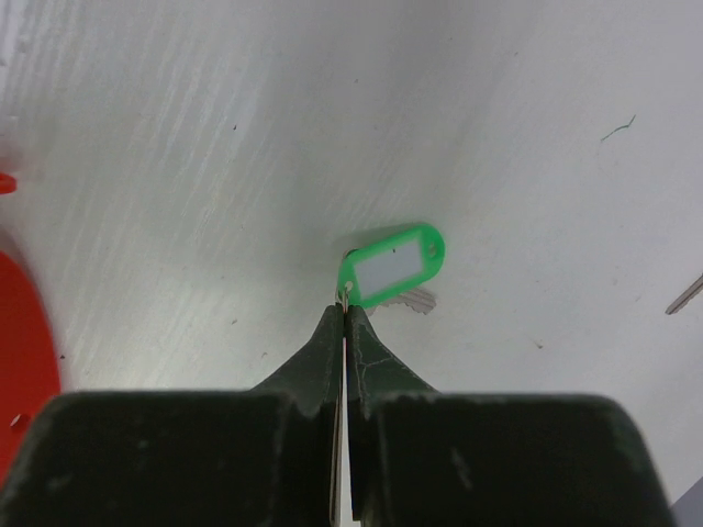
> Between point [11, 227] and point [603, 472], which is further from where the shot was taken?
Point [11, 227].
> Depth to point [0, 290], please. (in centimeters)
12.0 cm.
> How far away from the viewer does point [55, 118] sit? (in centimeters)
11.3 cm.
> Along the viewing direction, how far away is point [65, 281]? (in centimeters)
13.3 cm.
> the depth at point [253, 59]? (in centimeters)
12.1 cm.
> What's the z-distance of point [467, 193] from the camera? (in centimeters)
16.6 cm.
